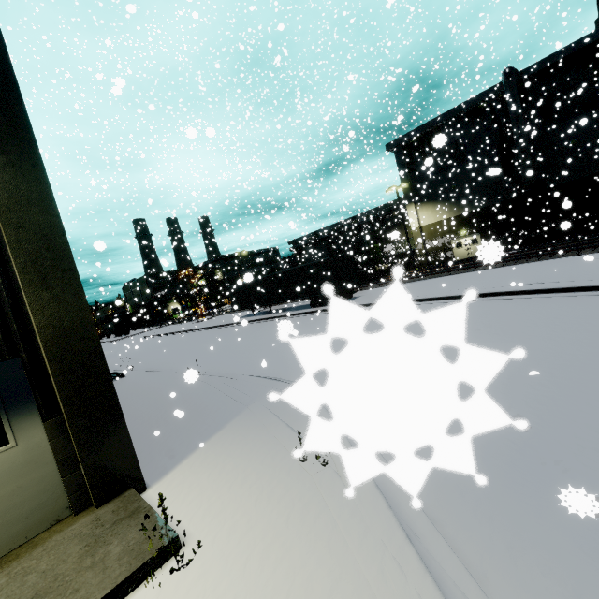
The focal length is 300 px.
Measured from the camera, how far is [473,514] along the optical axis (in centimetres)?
335

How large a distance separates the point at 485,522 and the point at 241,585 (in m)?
2.61

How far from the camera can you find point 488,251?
7.22ft

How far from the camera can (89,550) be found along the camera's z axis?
3.69m

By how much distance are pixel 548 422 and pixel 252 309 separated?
28.0 m

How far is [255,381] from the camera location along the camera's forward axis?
30.1ft

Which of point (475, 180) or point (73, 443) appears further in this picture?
point (475, 180)

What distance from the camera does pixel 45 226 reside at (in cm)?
450

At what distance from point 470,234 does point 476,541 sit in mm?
36462

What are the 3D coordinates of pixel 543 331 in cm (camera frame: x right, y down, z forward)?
(647, 86, 795)

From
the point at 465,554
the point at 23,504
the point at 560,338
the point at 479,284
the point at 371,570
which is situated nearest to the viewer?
the point at 371,570

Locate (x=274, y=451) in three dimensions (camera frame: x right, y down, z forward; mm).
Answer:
(-425, 2608, 5137)

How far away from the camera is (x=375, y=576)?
8.80 feet

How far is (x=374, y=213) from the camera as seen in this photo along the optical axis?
50.8 meters

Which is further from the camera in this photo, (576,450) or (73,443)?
(73,443)

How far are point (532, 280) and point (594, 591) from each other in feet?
45.5

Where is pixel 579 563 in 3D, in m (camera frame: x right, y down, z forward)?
(2.46, 2.32, 2.63)

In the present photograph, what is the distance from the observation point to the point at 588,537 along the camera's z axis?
9.25ft

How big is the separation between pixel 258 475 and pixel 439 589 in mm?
2784

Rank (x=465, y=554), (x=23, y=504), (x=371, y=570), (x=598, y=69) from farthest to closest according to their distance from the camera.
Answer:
(x=598, y=69) → (x=23, y=504) → (x=465, y=554) → (x=371, y=570)

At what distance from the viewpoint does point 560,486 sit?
11.2 feet

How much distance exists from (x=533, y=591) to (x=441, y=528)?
0.86 m

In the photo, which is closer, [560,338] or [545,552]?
[545,552]
